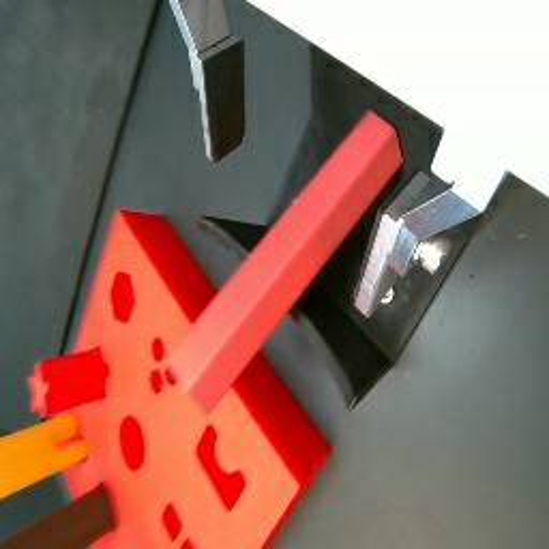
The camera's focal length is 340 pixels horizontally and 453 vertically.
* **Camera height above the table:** 0.223 metres
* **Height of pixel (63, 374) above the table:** 0.085 metres
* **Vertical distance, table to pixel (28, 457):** 0.095 metres
